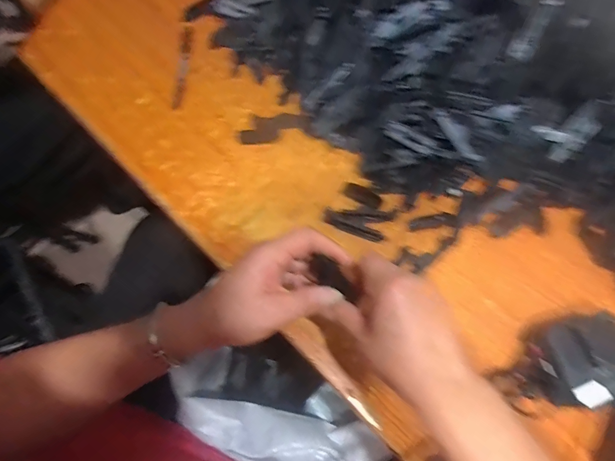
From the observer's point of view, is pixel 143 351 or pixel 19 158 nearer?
pixel 143 351

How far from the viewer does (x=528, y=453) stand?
0.222 m

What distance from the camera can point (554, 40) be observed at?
1.439 ft

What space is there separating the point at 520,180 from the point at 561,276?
0.393 ft

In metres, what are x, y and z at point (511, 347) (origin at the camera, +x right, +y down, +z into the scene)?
(0.208, 0.120, 0.384)

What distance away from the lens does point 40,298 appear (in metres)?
0.841

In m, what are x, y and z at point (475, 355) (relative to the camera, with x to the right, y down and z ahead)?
(0.169, 0.126, 0.380)

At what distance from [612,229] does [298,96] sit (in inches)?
15.98

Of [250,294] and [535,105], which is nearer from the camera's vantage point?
[250,294]

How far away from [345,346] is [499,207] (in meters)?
0.245

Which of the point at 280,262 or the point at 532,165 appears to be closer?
the point at 280,262

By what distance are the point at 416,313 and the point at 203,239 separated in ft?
0.836

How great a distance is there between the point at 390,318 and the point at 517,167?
304 millimetres

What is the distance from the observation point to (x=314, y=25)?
0.498 metres

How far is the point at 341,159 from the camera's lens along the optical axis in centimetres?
46.2

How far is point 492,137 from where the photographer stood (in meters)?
0.451

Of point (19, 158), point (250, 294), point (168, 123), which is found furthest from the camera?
point (19, 158)

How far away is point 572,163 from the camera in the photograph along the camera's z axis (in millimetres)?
453

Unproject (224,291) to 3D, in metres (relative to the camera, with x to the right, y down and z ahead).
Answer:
(-0.065, 0.048, 0.297)

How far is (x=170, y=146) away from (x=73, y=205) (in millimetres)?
543

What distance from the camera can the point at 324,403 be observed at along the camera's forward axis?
0.524 m

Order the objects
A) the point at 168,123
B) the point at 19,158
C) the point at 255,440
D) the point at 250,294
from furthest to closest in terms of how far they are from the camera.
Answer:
the point at 19,158, the point at 168,123, the point at 255,440, the point at 250,294

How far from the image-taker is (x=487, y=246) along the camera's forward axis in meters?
0.426
